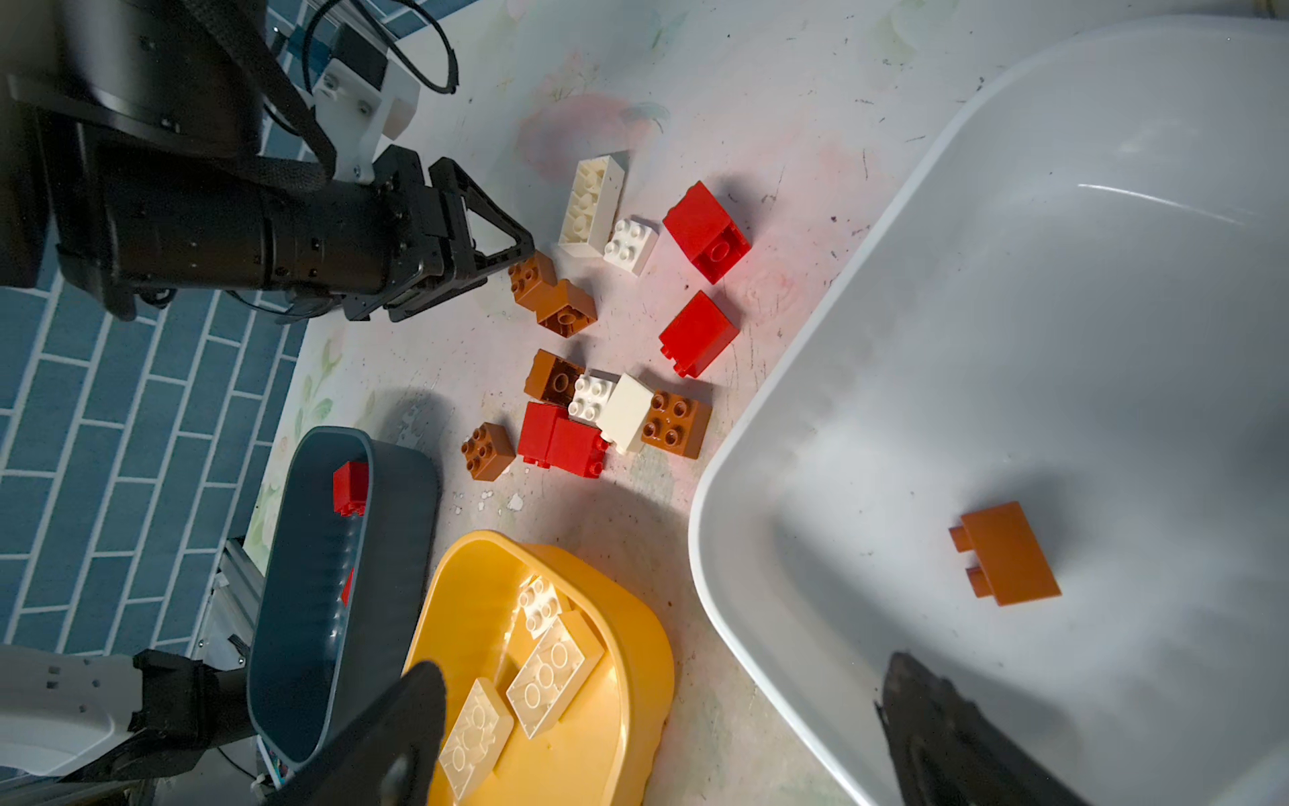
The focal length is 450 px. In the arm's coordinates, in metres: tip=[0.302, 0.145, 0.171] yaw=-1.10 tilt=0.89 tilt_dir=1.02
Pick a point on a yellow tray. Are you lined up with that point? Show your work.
Yellow tray: at (588, 762)
Where the gripper would land if lowered straight down: (824, 603)
Gap right in the image: about -0.151 m
Gap up in the image: about -0.095 m
Image right, in the arm's axes = (cos(yaw), sin(yaw)) = (cos(-1.10), sin(-1.10)) = (0.454, -0.891)
Image up, in the arm's axes = (-sin(yaw), cos(yaw)) = (0.891, 0.454)
Move = gap right * image right + gap up * image up = -0.151 * (0.454, -0.891) + (-0.095) * (0.891, 0.454) = (-0.153, 0.091) m
Goal = tip + move = (0.302, 0.145) + (-0.153, 0.091) = (0.149, 0.236) m
Length of the move = sqrt((-0.153)^2 + 0.091^2) = 0.178 m
Lined up (within 0.02 m)? 0.178 >= 0.02, so no
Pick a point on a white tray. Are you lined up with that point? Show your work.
White tray: at (1040, 348)
Where the gripper would land if lowered straight down: (824, 603)
Gap right in the image: about 0.100 m
Gap up in the image: about 0.103 m
Image right, in the arm's axes = (cos(yaw), sin(yaw)) = (cos(-1.10), sin(-1.10)) = (0.454, -0.891)
Image up, in the arm's axes = (-sin(yaw), cos(yaw)) = (0.891, 0.454)
Move = gap right * image right + gap up * image up = 0.100 * (0.454, -0.891) + 0.103 * (0.891, 0.454) = (0.137, -0.042) m
Goal = tip + move = (0.302, 0.145) + (0.137, -0.042) = (0.439, 0.103) m
Length of the move = sqrt(0.137^2 + (-0.042)^2) = 0.143 m
Lined up (within 0.02 m)? 0.143 >= 0.02, so no
